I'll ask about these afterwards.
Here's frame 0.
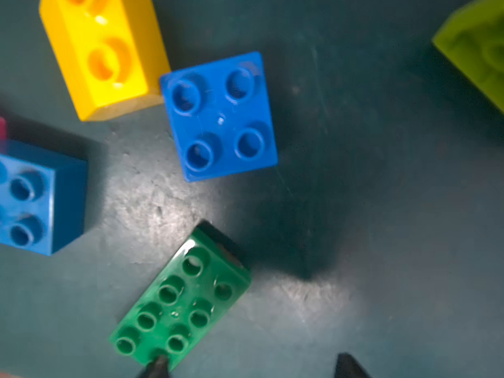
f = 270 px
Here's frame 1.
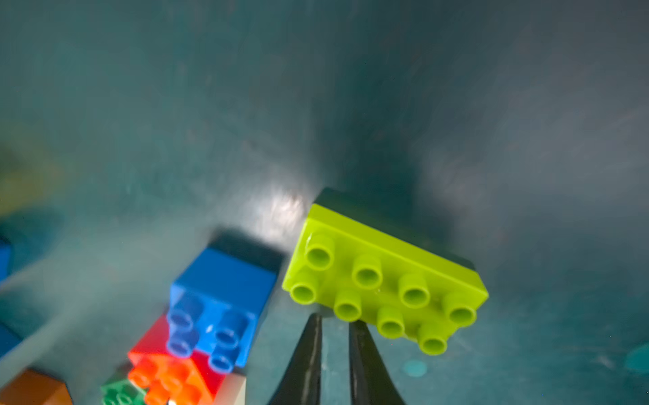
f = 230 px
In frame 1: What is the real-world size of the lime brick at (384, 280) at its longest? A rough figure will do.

6 cm

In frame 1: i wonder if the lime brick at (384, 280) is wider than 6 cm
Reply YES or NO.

NO

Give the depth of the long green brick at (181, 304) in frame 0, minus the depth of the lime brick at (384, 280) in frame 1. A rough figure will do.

4 cm

